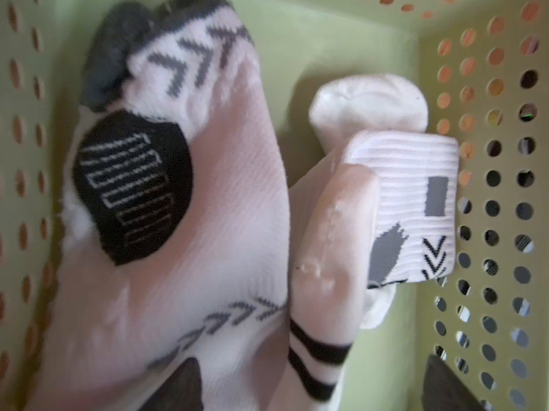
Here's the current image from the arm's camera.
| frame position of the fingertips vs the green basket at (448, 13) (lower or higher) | lower |
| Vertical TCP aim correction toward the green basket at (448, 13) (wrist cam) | up |
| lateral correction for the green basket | right |
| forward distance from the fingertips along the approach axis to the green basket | 0.136 metres |
